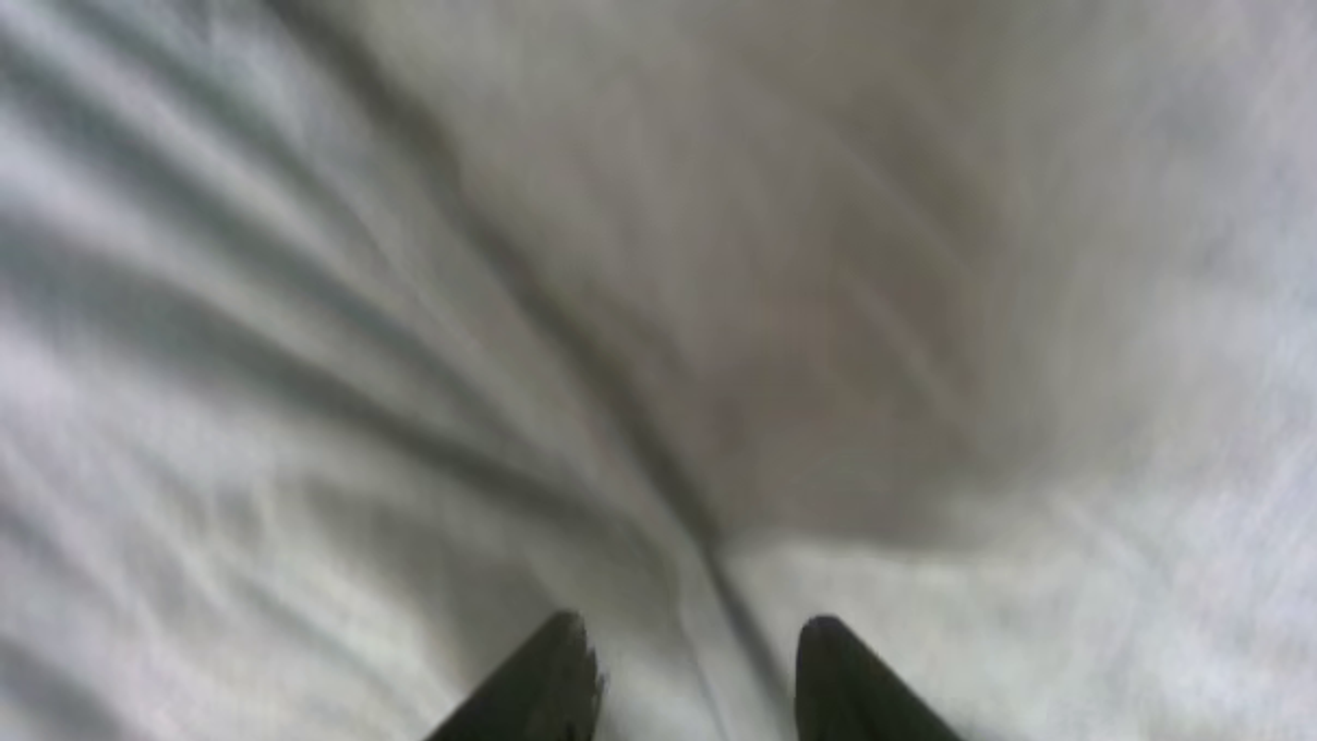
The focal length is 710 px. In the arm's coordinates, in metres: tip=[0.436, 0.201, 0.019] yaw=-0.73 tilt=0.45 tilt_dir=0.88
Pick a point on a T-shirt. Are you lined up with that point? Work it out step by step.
T-shirt: at (655, 493)
Where the gripper would land: (694, 602)
Offset right in the picture ≈ -0.006 m
Offset up in the picture ≈ 0.017 m
Picture right, in the arm's axes = (cos(yaw), sin(yaw)) = (cos(-0.73), sin(-0.73)) = (0.745, -0.667)
Picture up, in the arm's axes = (-sin(yaw), cos(yaw)) = (0.667, 0.745)
Move = offset right · picture right + offset up · picture up = -0.006 · (0.745, -0.667) + 0.017 · (0.667, 0.745) = (0.007, 0.017) m
Goal = tip + move = (0.436, 0.201) + (0.007, 0.017) = (0.443, 0.218) m
Length of the move = √(0.007² + 0.017²) = 0.018 m
Lined up (within 0.02 m)? 0.018 < 0.02, so yes
